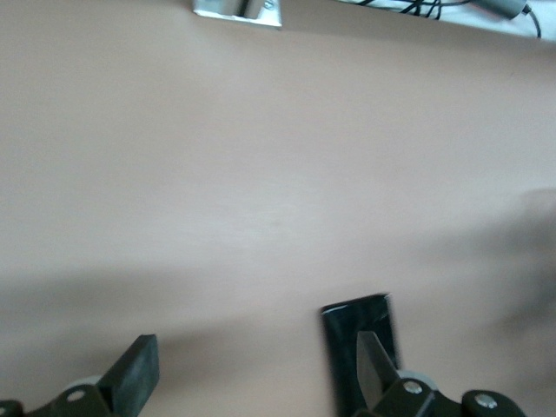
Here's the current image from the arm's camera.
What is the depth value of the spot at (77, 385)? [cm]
11 centimeters.
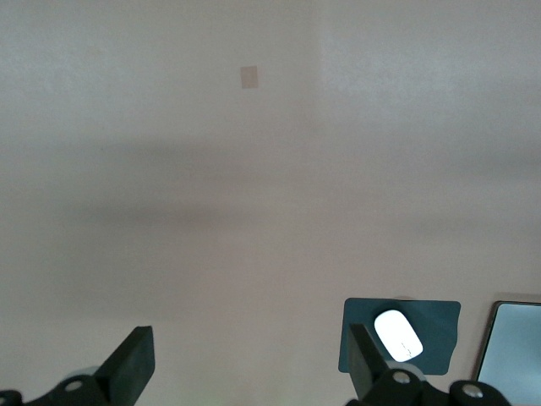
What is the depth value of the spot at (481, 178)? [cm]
50 centimeters.
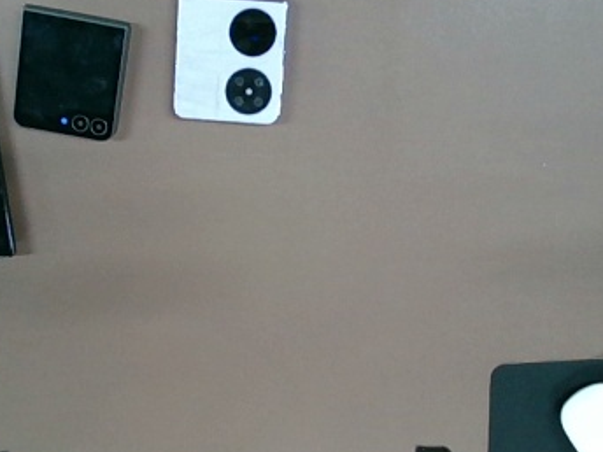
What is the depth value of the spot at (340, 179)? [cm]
50 centimeters.
